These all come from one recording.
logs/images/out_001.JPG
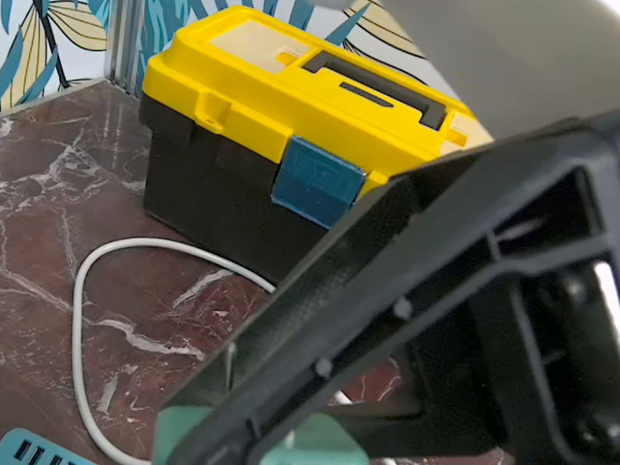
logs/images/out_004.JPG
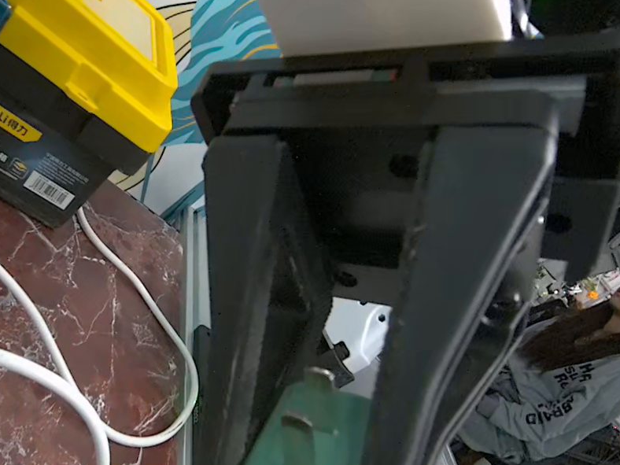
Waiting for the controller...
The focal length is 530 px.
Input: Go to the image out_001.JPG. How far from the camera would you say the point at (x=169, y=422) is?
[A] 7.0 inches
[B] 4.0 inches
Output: [B]
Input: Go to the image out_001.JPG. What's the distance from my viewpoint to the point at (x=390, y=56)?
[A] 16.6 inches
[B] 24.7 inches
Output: [B]
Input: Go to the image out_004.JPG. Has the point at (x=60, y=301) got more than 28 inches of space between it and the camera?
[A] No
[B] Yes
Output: [A]
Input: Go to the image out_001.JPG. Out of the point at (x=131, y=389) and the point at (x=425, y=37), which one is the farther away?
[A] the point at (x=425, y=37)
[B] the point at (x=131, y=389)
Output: [B]
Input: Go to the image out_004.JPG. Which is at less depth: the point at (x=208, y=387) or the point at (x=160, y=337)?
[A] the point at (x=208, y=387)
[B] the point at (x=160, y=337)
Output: [A]
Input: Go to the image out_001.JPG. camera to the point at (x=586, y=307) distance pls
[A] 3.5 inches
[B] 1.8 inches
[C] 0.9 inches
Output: [A]
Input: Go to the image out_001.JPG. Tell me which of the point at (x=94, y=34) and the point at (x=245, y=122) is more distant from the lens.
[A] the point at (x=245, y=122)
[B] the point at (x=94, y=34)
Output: [B]
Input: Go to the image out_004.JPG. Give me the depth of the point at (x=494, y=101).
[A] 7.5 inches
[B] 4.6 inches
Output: [B]
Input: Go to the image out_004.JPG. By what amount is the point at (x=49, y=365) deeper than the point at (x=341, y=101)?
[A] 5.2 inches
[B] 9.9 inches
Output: [B]
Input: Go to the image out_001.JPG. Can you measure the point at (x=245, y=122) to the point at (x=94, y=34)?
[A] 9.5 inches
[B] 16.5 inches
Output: [B]
